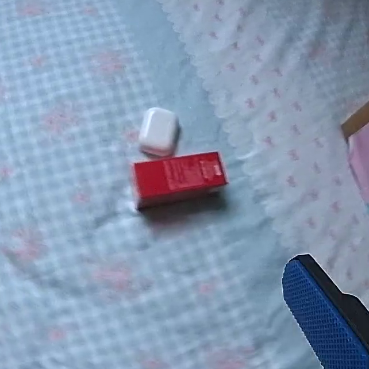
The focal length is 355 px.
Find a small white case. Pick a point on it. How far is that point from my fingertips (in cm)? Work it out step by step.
Where the fingertips would meet: pixel (134, 249), depth ≈ 13.1 cm
Small white case: pixel (157, 130), depth ≈ 42.3 cm
Ahead = object depth − fingertip depth = 42.3 − 13.1 = 29.2 cm
Right of the fingertips ≈ 2.7 cm
Down from the fingertips ≈ -6.7 cm
Total distance = √(ahead² + right² + down²) = √(29.2² + 2.7² + (-6.7)²) = 30.1 cm
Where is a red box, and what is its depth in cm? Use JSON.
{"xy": [179, 175], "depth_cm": 37.9}
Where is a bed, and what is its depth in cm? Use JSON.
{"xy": [31, 91], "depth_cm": 43.8}
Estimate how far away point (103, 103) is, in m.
0.44
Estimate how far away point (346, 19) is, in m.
0.55
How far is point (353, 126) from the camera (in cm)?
44.0
